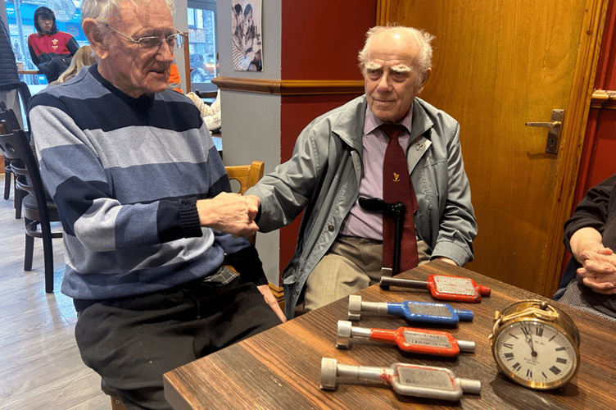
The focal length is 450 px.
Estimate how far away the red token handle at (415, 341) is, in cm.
88.1
